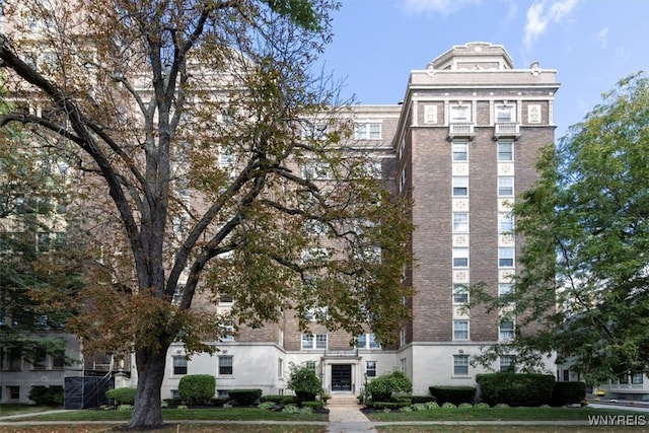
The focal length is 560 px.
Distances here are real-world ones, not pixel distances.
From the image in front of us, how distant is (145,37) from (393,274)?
32.2 ft

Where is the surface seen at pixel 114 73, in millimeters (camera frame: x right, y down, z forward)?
(-6404, -4351, 16938)

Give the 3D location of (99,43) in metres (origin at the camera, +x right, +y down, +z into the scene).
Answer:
(-6.41, -4.95, 15.88)

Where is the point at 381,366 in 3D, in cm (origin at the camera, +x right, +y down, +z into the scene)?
(430, 1126, 4175)

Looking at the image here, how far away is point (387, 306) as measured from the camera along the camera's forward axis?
14859 mm

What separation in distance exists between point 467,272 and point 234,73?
23.8 metres

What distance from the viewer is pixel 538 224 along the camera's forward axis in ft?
66.3

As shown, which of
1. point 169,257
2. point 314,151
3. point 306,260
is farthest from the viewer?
point 169,257

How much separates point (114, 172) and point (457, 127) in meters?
24.8

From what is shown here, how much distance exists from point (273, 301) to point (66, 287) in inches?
642

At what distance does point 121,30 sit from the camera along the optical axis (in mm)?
15648

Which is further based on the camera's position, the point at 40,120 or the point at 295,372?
the point at 295,372

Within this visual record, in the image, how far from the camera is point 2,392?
34.5m

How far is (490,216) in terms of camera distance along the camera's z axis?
35.6m

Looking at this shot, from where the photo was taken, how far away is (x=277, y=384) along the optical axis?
120 ft

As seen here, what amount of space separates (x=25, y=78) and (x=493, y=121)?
28801 mm

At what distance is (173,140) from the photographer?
18.9 meters

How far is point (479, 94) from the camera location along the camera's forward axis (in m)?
36.1

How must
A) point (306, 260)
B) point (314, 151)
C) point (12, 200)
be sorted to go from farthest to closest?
1. point (12, 200)
2. point (306, 260)
3. point (314, 151)

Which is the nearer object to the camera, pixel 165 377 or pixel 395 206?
pixel 395 206

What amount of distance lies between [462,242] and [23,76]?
27666mm

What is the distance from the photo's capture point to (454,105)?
36281mm
